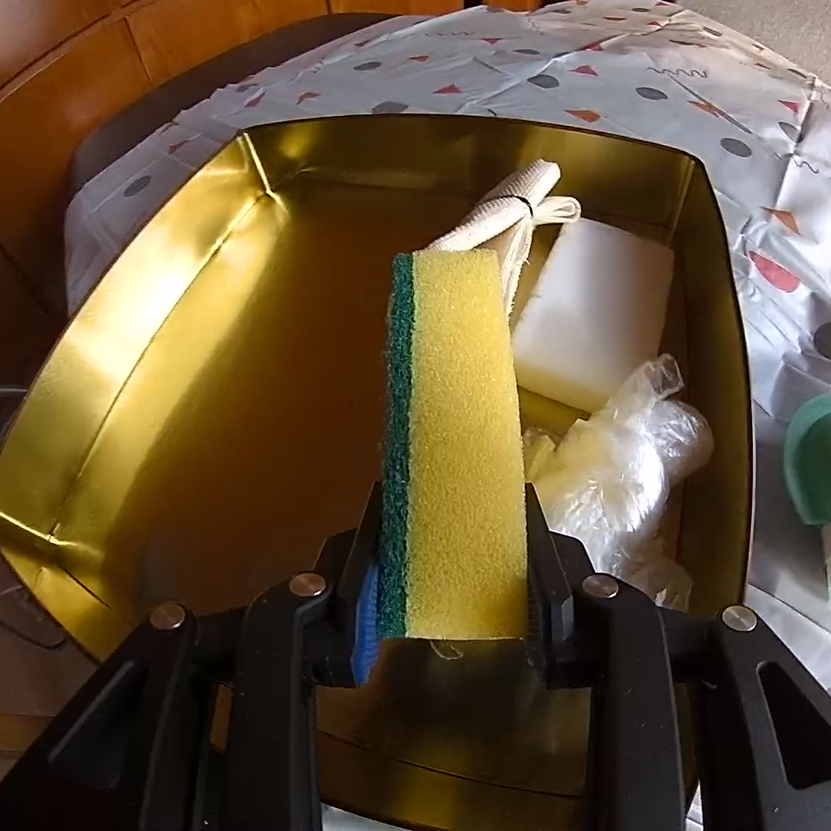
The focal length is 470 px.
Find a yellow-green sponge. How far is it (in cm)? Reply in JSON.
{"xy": [451, 551], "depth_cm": 8.9}
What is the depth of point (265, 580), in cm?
15.5
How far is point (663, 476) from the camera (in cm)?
12.3
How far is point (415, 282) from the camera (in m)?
0.12
